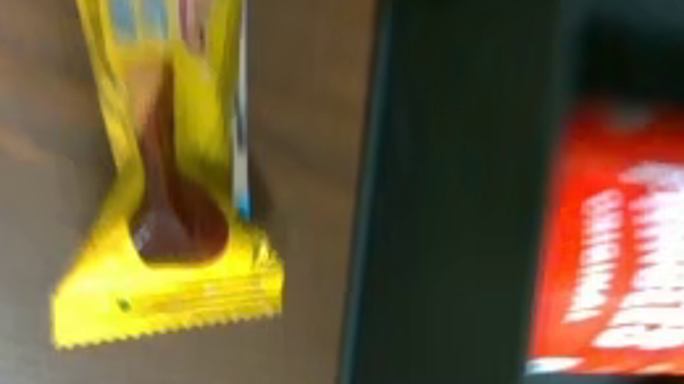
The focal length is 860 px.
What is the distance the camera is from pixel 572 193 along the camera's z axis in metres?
0.177

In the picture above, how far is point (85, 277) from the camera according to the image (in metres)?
0.184

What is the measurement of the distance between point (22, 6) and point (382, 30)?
0.096m

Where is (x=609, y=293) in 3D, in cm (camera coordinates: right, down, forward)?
(5.3, 2.0, 18.1)

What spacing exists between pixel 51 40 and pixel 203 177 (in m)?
0.053

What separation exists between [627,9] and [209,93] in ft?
0.339

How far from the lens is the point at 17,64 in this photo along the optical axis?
20.3cm

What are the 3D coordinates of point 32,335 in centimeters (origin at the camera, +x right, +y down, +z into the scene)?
(-7.9, 3.6, 20.9)

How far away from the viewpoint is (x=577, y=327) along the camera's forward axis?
0.598 feet

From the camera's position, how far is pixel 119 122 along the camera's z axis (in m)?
0.194

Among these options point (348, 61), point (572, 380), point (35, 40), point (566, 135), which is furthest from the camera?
point (572, 380)

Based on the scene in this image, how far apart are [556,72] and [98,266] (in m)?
0.103

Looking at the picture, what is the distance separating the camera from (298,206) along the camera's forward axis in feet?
0.761

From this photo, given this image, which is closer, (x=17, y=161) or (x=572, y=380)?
(x=17, y=161)

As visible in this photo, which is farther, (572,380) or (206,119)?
(572,380)

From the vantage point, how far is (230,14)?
20.0 cm

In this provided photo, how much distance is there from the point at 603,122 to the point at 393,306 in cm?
6.7

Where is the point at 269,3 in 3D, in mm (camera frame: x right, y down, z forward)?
(-20, -50, 225)

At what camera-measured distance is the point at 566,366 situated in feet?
0.635

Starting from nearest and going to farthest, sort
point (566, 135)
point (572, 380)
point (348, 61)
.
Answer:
point (566, 135) < point (348, 61) < point (572, 380)

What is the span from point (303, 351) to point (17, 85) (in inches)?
4.09

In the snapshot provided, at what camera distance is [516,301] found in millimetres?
169
